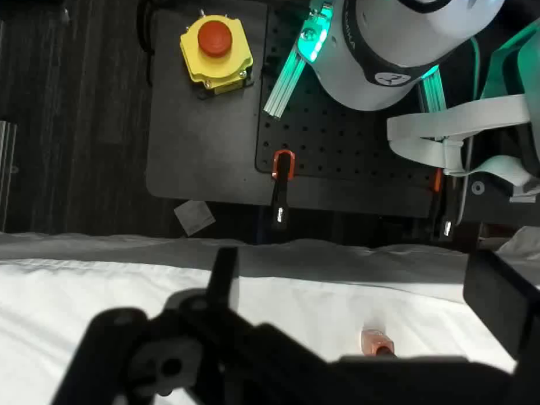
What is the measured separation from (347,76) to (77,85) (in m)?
1.15

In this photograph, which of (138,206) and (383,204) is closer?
(383,204)

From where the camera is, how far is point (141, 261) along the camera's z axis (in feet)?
1.72

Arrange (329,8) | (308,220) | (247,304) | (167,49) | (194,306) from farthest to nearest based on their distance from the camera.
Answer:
(308,220) → (167,49) → (247,304) → (329,8) → (194,306)

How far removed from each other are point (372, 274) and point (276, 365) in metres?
0.49

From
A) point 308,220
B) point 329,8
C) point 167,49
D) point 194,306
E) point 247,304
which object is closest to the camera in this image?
point 194,306

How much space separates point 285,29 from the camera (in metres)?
0.56

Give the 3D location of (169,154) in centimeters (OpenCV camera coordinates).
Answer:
(-13.6, -6.5, 57.9)

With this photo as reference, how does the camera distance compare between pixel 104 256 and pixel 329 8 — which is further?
pixel 104 256

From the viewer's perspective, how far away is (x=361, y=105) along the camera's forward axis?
533 mm

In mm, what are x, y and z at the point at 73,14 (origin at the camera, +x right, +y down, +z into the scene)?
(-622, -597, 1355)

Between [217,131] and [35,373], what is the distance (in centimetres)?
37.3

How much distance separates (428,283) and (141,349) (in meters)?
0.49

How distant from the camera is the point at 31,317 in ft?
1.66

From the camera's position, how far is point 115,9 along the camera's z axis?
1.36m

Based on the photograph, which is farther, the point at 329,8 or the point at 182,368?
the point at 329,8

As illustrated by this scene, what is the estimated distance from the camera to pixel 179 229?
1.41 m

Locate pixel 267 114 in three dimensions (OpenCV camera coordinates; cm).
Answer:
(-0.3, -12.0, 57.5)

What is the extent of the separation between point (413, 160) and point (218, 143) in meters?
0.26

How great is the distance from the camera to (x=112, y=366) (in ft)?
0.30

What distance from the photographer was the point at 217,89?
1.838 ft

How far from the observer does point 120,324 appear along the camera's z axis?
10.5cm

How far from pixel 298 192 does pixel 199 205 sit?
867 millimetres
